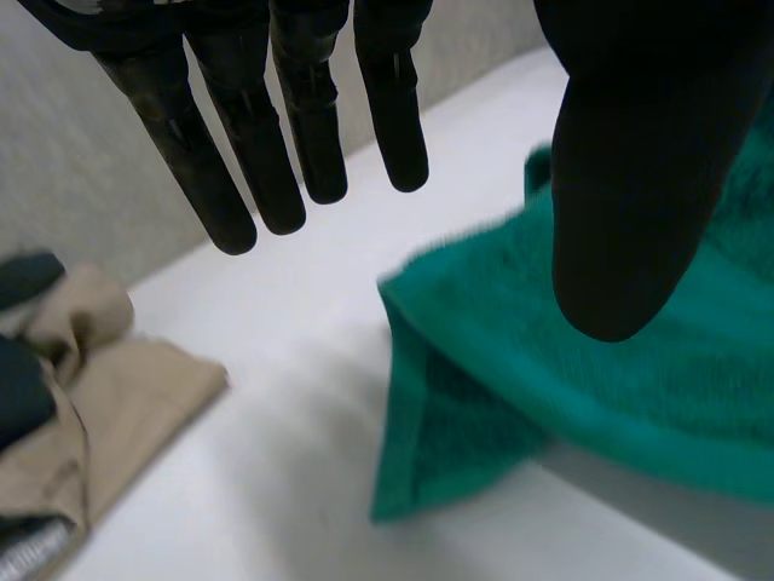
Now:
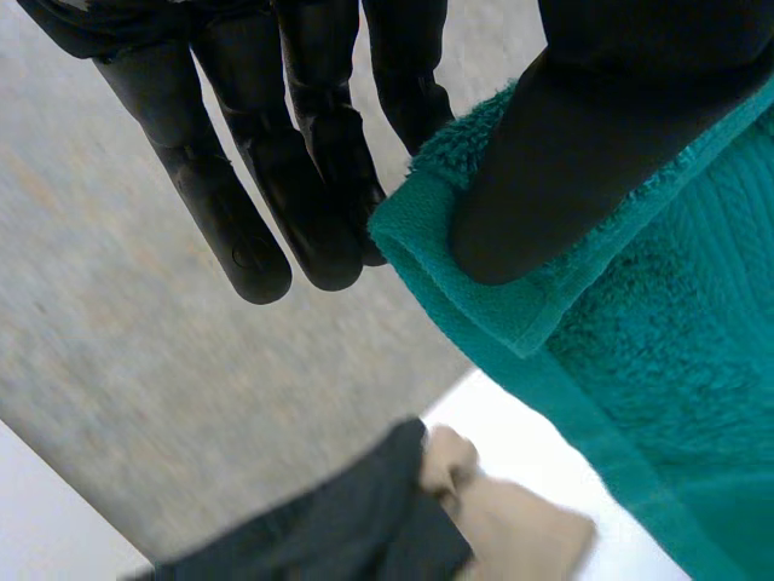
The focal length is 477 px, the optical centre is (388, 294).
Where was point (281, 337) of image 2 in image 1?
out of view
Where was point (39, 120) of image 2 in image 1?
out of view
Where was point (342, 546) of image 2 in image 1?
out of view
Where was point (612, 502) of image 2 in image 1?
[264, 354]
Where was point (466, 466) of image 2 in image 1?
[108, 322]
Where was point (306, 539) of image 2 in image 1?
out of view
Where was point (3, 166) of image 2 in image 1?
out of view
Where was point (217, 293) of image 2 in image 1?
out of view
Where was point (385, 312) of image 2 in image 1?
[79, 149]
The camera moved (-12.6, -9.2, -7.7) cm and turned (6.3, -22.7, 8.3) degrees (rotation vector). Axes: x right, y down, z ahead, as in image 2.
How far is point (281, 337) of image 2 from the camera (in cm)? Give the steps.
Match in image 1: out of view, so can't triangulate
Estimated depth ≈ 68.5 cm
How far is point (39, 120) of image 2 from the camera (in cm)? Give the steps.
Match in image 1: out of view, so can't triangulate
Estimated depth ≈ 60.2 cm
